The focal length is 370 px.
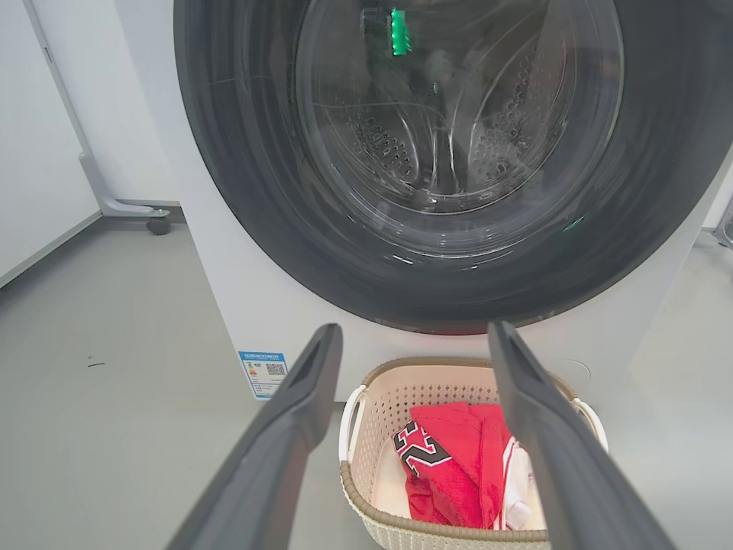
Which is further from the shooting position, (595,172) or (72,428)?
(72,428)

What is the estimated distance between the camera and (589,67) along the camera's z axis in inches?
12.48

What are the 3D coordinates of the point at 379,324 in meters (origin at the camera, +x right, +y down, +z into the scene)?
(0.017, 0.064, 0.480)

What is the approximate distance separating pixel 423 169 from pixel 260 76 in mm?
180

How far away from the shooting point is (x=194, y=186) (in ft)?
1.403

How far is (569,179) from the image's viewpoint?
0.362 meters

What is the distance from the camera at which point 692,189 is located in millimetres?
312

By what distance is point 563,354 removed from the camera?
1.546ft

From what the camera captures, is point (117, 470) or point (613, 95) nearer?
point (613, 95)

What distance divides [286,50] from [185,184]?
18.3 centimetres

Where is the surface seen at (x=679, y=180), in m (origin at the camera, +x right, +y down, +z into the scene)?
(0.288, -0.088, 0.312)

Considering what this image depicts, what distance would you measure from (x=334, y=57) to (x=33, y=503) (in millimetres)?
557

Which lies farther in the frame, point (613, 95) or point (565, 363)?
point (565, 363)

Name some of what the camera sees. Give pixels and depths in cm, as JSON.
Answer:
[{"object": "washing machine", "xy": [250, 306], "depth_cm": 50.8}]

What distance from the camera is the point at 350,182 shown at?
1.319 ft

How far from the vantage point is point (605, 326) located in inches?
17.08

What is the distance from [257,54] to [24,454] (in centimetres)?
51.3

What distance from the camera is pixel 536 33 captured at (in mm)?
319
